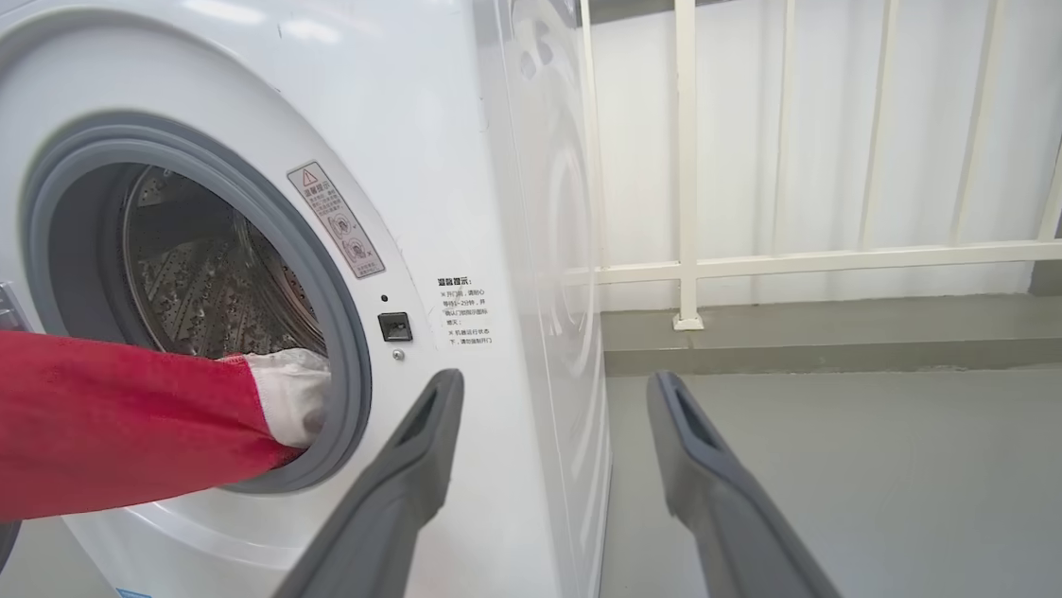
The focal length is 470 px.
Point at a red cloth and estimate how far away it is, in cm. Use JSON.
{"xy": [89, 425], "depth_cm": 27.2}
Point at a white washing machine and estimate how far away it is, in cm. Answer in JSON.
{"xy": [261, 150], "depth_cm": 30.0}
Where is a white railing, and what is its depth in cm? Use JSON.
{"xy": [1047, 248], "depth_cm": 101.2}
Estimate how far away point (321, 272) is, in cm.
32.1
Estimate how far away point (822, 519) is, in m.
0.706
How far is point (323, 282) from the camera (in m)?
0.323
